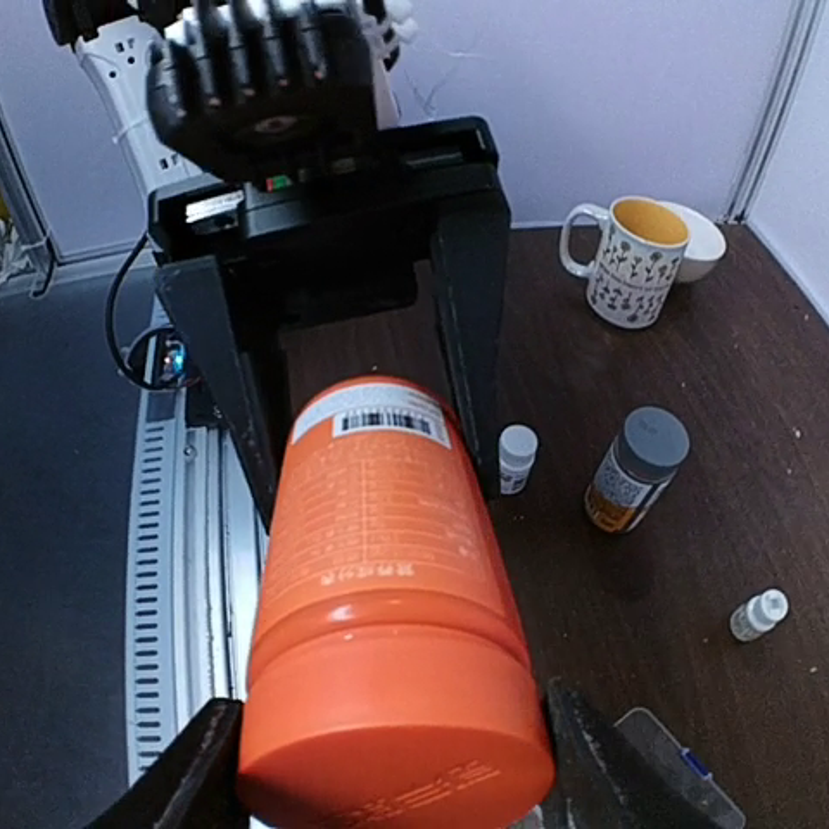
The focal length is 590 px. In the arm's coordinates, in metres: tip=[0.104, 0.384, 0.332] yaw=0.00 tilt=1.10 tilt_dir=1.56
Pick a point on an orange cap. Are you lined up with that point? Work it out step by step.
Orange cap: at (394, 752)
Spot straight below the gripper: (394, 723)
Offset right in the image ≈ 0.000 m
Offset up in the image ≈ -0.008 m
Image right, in the arm's axes = (cos(yaw), sin(yaw)) = (cos(0.00), sin(0.00)) = (1.000, 0.000)
Image up, in the arm's axes = (-sin(yaw), cos(yaw)) = (0.000, 1.000)
Move = offset right × image right + offset up × image up = 0.000 × (1.000, 0.000) + (-0.008) × (0.000, 1.000) = (0.000, -0.008) m
New position = tip + move = (0.104, 0.384) + (0.000, -0.008) = (0.104, 0.376) m
Length of the move = √(0.000² + (-0.008)²) = 0.008 m
Lined up (within 0.02 m)? 0.008 < 0.02, so yes
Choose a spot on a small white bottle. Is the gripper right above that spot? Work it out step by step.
Small white bottle: at (515, 456)
Spot straight below the gripper: (394, 723)
Offset right in the image ≈ 0.097 m
Offset up in the image ≈ 0.233 m
Image right, in the arm's axes = (cos(yaw), sin(yaw)) = (cos(0.00), sin(0.00)) = (1.000, 0.000)
Image up, in the arm's axes = (-sin(yaw), cos(yaw)) = (0.000, 1.000)
Move = offset right × image right + offset up × image up = 0.097 × (1.000, 0.000) + 0.233 × (0.000, 1.000) = (0.097, 0.233) m
New position = tip + move = (0.104, 0.384) + (0.097, 0.233) = (0.201, 0.617) m
Length of the move = √(0.097² + 0.233²) = 0.252 m
Lined up (within 0.02 m)? 0.252 ≥ 0.02, so no
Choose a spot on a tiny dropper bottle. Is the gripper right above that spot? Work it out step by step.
Tiny dropper bottle: at (757, 615)
Spot straight below the gripper: (394, 723)
Offset right in the image ≈ 0.279 m
Offset up in the image ≈ 0.093 m
Image right, in the arm's axes = (cos(yaw), sin(yaw)) = (cos(0.00), sin(0.00)) = (1.000, 0.000)
Image up, in the arm's axes = (-sin(yaw), cos(yaw)) = (0.000, 1.000)
Move = offset right × image right + offset up × image up = 0.279 × (1.000, 0.000) + 0.093 × (0.000, 1.000) = (0.279, 0.093) m
New position = tip + move = (0.104, 0.384) + (0.279, 0.093) = (0.383, 0.477) m
Length of the move = √(0.279² + 0.093²) = 0.294 m
Lined up (within 0.02 m)? 0.294 ≥ 0.02, so no
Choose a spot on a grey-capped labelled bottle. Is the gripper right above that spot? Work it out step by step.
Grey-capped labelled bottle: at (636, 468)
Spot straight below the gripper: (394, 723)
Offset right in the image ≈ 0.174 m
Offset up in the image ≈ 0.194 m
Image right, in the arm's axes = (cos(yaw), sin(yaw)) = (cos(0.00), sin(0.00)) = (1.000, 0.000)
Image up, in the arm's axes = (-sin(yaw), cos(yaw)) = (0.000, 1.000)
Move = offset right × image right + offset up × image up = 0.174 × (1.000, 0.000) + 0.194 × (0.000, 1.000) = (0.174, 0.194) m
New position = tip + move = (0.104, 0.384) + (0.174, 0.194) = (0.278, 0.578) m
Length of the move = √(0.174² + 0.194²) = 0.261 m
Lined up (within 0.02 m)? 0.261 ≥ 0.02, so no
